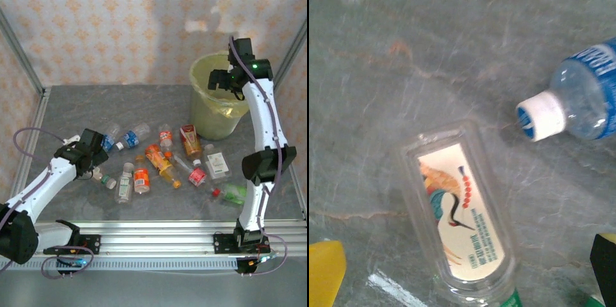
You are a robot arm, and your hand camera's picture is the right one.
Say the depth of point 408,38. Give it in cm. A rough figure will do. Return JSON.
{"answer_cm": 21}
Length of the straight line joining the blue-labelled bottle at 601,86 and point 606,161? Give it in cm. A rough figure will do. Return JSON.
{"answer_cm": 9}
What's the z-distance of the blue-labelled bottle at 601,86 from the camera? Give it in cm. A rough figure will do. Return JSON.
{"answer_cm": 15}
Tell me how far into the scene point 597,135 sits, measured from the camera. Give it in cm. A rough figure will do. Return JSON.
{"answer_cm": 17}
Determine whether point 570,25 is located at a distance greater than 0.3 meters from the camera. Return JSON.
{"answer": false}
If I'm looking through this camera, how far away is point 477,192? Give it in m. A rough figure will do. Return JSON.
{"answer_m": 0.14}
